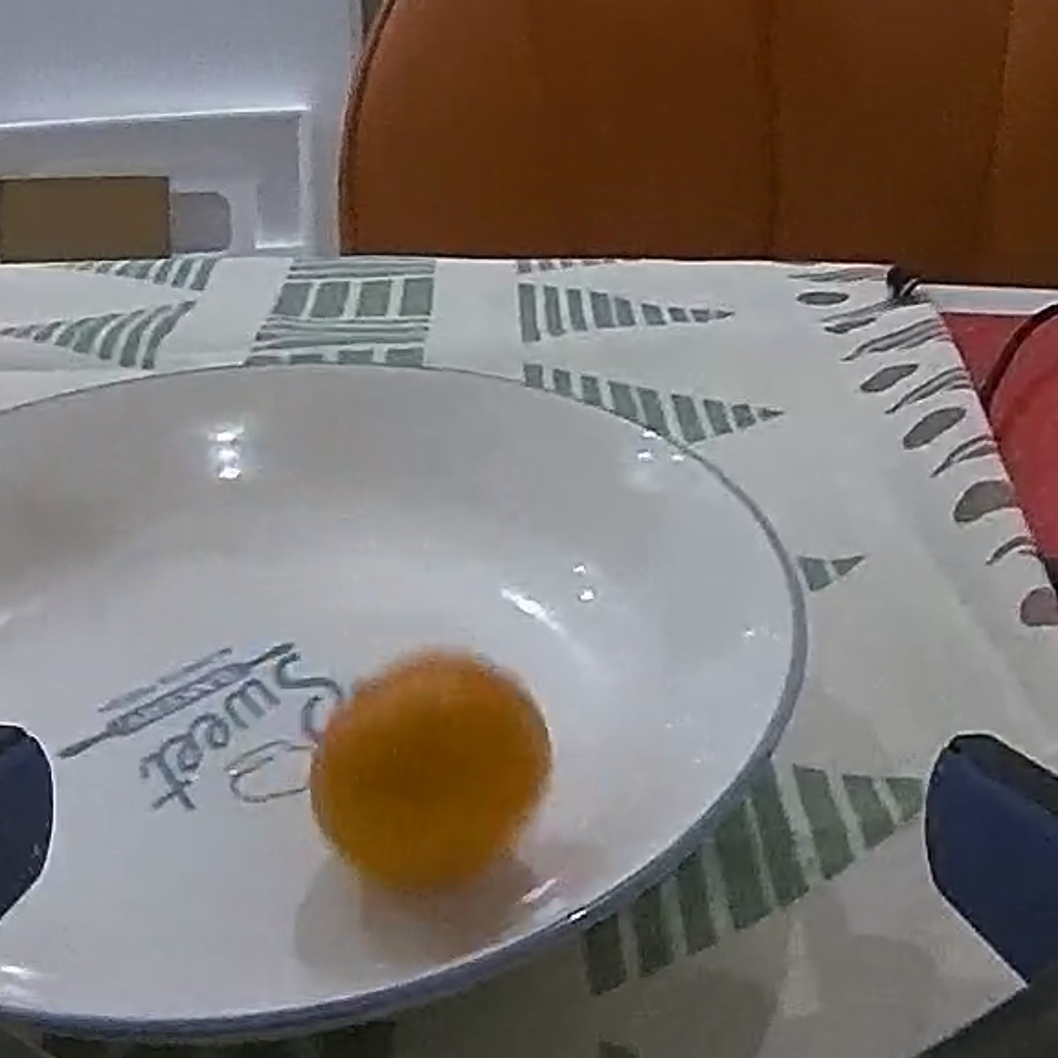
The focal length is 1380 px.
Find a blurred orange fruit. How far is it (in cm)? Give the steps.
Location: (432, 768)
Opposite edges: (327, 723), (529, 824)
Size in the image = sqrt((529 - 327)**2 + (824 - 723)**2) = 226 px
True size ~ 3.4 cm
Distance = focal length * true size / size in the image = 1380 * 3.4 / 226 = 20.8 cm
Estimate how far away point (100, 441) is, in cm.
31.4
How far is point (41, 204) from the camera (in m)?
1.705
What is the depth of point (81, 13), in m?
1.659
